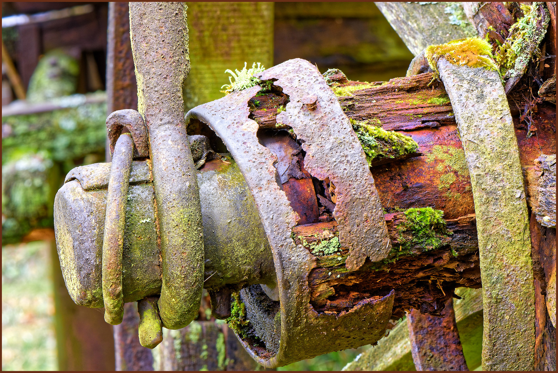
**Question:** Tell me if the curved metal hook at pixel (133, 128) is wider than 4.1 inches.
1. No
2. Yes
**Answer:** 1.

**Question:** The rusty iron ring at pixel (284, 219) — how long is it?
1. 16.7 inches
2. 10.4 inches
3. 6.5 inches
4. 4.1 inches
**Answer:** 2.

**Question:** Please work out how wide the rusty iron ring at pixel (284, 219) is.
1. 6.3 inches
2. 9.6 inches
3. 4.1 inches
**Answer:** 3.

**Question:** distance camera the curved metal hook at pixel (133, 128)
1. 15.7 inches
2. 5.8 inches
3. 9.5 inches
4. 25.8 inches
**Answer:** 4.

